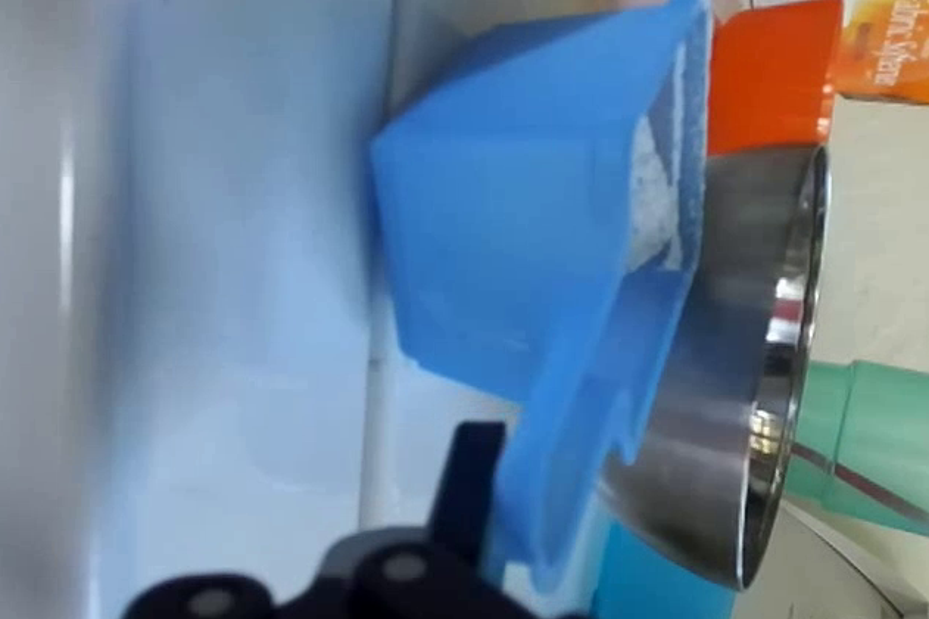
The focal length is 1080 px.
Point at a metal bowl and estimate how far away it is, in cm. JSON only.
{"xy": [697, 490], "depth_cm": 24.8}
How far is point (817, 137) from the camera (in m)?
0.43
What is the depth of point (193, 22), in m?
0.13
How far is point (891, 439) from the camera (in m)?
0.54
